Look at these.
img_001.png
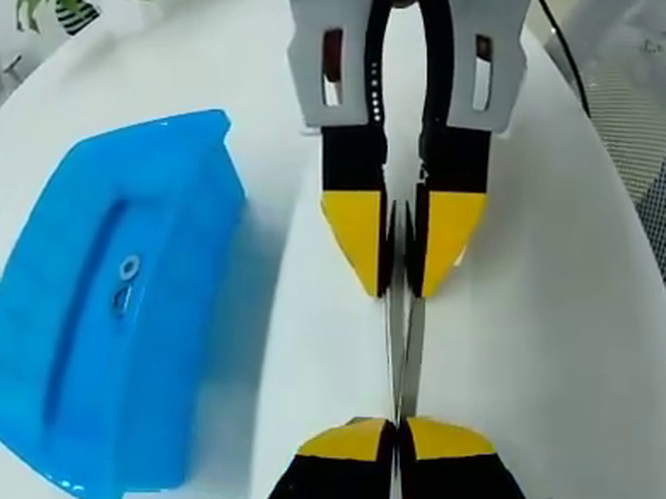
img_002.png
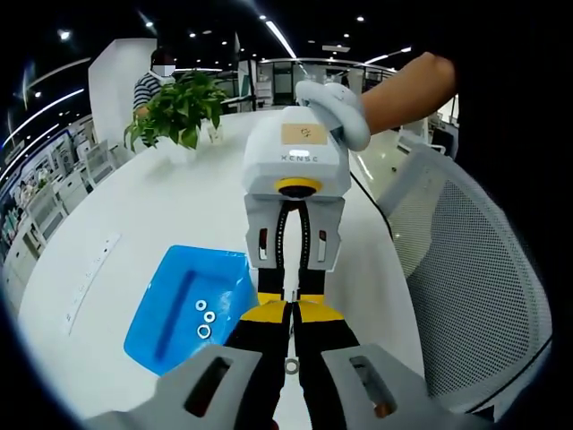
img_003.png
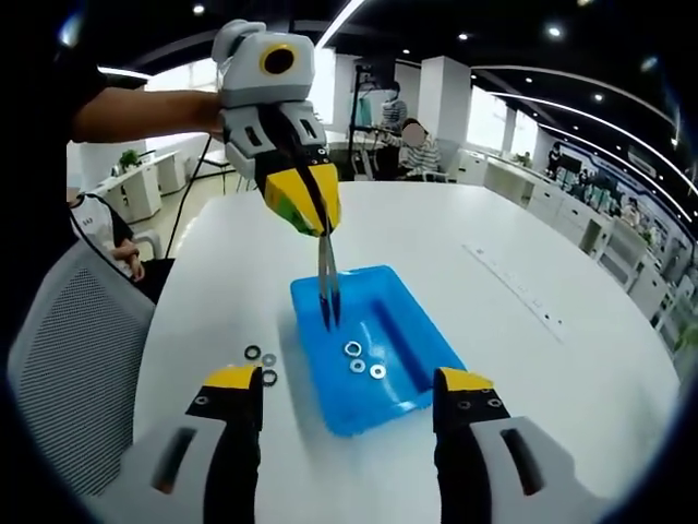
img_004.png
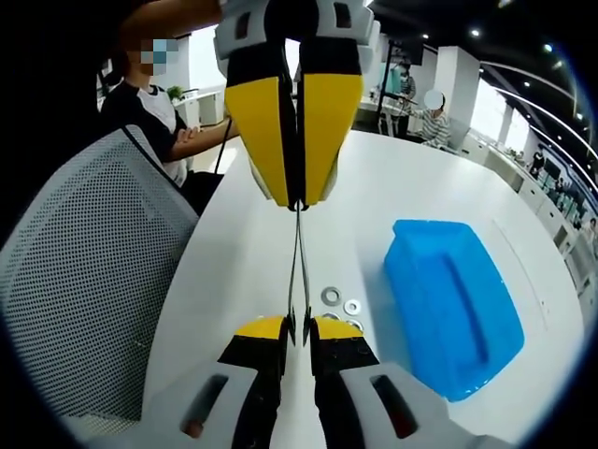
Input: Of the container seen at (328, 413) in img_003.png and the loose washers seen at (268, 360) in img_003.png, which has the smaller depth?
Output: the container
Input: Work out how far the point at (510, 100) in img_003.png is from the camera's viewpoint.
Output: 3475 millimeters
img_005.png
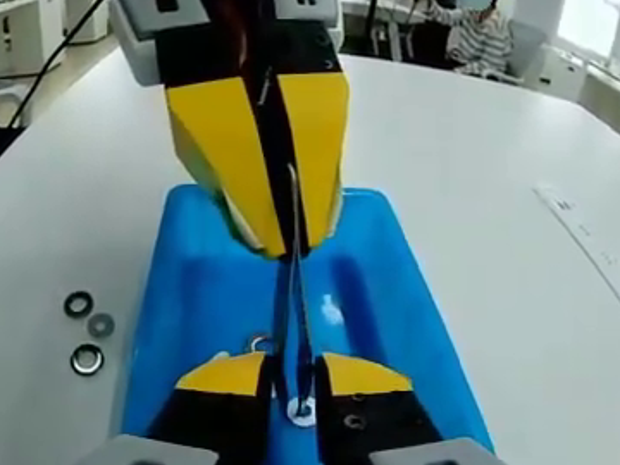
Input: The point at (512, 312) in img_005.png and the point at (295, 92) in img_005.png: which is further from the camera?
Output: the point at (512, 312) in img_005.png
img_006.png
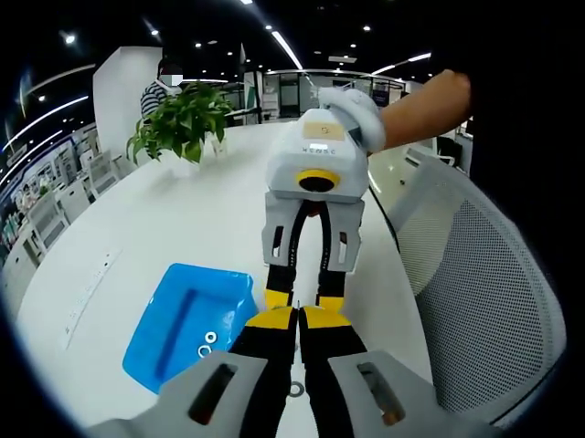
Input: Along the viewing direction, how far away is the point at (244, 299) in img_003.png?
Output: 290 millimeters
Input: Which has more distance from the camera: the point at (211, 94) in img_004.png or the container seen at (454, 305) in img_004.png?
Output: the point at (211, 94) in img_004.png
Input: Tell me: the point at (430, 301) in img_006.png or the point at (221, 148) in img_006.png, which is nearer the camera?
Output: the point at (430, 301) in img_006.png
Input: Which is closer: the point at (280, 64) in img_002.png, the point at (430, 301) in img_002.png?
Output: the point at (430, 301) in img_002.png
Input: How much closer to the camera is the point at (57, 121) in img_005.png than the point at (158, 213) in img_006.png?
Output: 88 millimeters
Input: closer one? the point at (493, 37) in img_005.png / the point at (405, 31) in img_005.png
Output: the point at (493, 37) in img_005.png
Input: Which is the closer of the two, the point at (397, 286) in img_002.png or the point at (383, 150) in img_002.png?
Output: the point at (397, 286) in img_002.png
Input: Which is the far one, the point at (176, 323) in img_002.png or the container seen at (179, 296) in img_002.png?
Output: the container seen at (179, 296) in img_002.png
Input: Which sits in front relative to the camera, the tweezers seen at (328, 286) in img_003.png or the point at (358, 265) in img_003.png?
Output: the tweezers seen at (328, 286) in img_003.png
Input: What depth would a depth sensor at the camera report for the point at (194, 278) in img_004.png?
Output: 174 millimeters
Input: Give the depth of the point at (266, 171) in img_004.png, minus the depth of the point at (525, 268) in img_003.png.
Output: -334 millimeters
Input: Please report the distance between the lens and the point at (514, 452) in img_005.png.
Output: 145 millimeters
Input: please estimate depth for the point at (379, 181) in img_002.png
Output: 2091 millimeters
